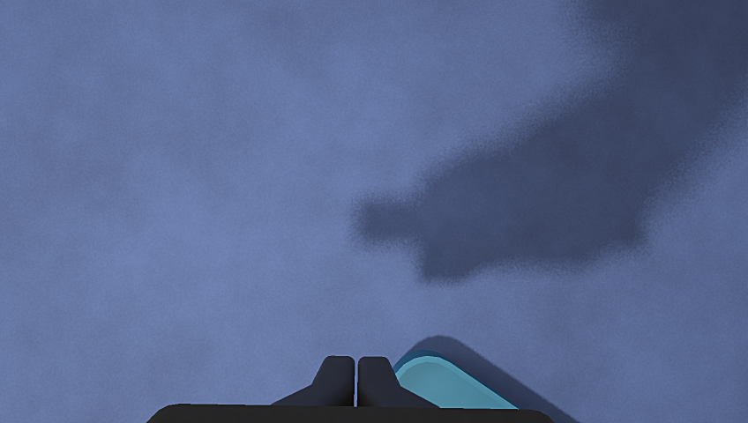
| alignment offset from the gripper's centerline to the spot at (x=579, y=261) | right: 0.09 metres, up: 0.02 metres |
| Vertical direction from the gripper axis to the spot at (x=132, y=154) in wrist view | up |
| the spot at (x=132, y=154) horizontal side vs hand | left |
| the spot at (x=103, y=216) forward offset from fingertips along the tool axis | 0.09 metres |
